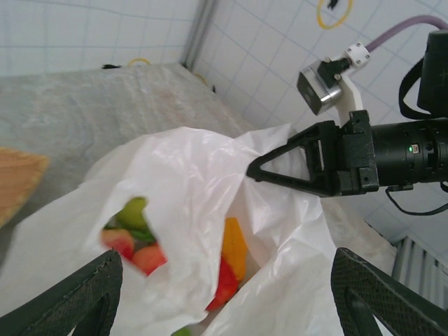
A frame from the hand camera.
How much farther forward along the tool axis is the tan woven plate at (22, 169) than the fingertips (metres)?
around 0.218 metres
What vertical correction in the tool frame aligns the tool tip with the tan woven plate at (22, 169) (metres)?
0.077 metres down
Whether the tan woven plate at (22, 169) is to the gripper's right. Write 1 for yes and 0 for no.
0
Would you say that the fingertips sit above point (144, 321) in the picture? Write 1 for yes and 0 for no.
1
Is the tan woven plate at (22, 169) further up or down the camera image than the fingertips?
up
